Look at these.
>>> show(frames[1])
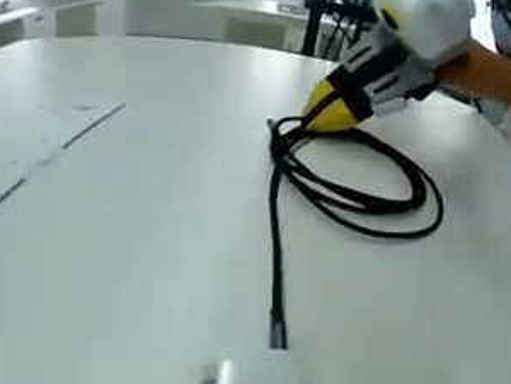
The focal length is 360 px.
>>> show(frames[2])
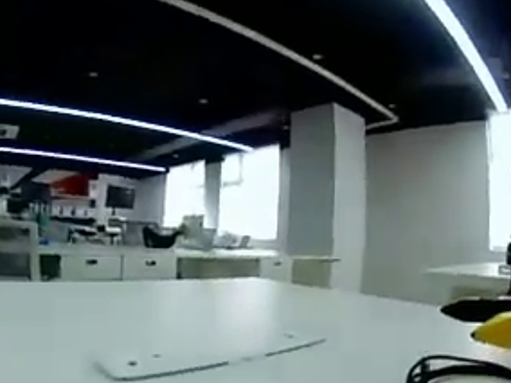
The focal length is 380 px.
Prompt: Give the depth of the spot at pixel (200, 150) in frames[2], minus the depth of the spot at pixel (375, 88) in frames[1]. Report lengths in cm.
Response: 586.0 centimetres

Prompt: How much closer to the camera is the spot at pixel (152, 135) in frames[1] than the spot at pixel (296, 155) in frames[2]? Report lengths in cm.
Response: 463.9 centimetres

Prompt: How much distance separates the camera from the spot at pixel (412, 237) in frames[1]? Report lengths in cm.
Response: 23.4 centimetres

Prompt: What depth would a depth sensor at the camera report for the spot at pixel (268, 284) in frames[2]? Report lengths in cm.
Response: 102.6 centimetres

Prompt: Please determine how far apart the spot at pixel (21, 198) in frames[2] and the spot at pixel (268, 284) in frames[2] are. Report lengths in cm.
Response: 562.5 centimetres

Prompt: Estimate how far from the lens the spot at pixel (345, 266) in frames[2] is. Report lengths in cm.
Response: 444.3 centimetres

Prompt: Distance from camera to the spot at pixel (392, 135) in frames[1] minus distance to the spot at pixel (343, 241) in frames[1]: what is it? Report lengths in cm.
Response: 17.6 centimetres

